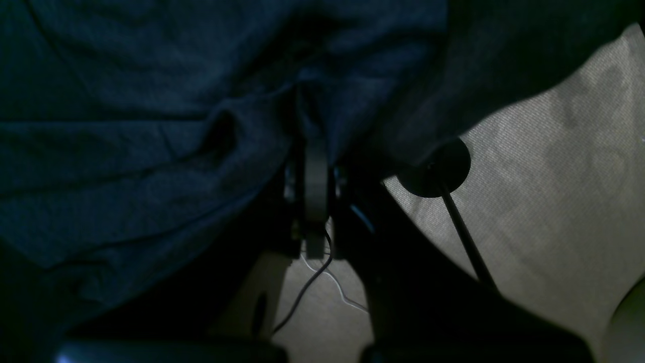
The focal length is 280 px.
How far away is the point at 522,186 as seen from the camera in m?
0.81

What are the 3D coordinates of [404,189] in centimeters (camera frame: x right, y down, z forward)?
(26.0, 2.4, 88.9)

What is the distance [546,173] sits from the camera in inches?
31.05

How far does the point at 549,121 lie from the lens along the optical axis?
73.6 cm

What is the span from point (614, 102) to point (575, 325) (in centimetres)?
78.5

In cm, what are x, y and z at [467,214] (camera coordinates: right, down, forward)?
(46.2, 10.3, 88.3)

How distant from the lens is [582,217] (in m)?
0.82

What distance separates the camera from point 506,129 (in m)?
0.76

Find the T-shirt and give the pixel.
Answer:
[126, 150]

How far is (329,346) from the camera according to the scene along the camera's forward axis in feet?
4.13

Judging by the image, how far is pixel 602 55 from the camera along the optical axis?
65.9cm

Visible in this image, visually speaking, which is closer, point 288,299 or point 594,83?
point 594,83

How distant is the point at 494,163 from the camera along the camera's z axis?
2.643 feet

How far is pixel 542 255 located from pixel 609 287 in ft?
0.82

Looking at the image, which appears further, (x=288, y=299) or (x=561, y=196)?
(x=288, y=299)

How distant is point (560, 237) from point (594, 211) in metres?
0.12

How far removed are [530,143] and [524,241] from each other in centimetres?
32.5
